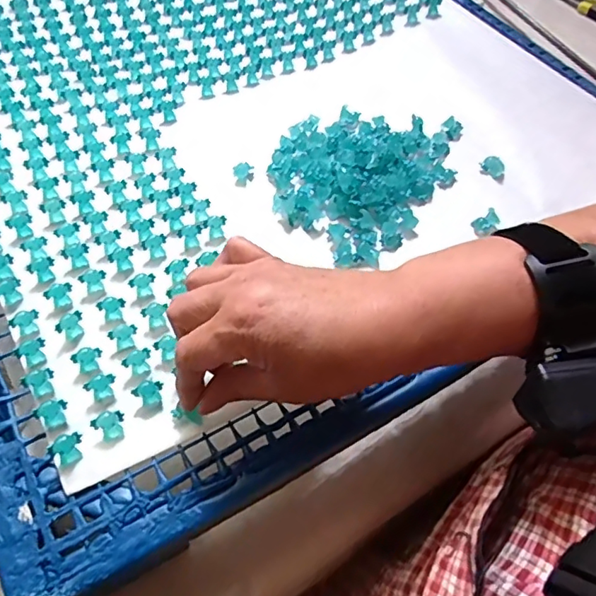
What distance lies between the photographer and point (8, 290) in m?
0.350

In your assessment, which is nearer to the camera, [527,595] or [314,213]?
[527,595]

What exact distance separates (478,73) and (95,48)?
0.396m

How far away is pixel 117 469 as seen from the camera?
30.3 cm

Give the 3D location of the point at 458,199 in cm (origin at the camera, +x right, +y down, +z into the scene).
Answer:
(13.3, -8.3, 43.7)

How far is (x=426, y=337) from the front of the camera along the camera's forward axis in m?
0.262

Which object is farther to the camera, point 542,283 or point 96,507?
point 96,507

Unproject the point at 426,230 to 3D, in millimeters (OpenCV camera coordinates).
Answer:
(102, -54, 419)

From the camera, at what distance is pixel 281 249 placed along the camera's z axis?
41.3cm

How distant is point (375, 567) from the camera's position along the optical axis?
0.403m

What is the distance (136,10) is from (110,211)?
0.291 meters

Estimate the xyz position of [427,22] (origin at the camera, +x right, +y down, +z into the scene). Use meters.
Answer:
(0.146, -0.312, 0.583)

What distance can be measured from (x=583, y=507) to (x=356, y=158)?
0.289 m

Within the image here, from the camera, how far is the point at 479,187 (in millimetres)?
446

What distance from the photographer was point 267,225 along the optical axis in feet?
1.383

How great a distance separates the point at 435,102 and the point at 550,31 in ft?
0.862

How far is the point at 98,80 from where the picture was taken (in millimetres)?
485

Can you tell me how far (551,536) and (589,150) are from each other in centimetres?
34.4

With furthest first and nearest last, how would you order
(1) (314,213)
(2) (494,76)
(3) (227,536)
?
(2) (494,76) → (1) (314,213) → (3) (227,536)

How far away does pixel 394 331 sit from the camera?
0.259m

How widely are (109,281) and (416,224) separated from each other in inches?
9.37

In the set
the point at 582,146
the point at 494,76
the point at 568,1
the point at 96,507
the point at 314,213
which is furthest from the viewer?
the point at 568,1

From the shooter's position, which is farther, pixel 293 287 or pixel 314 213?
pixel 314 213
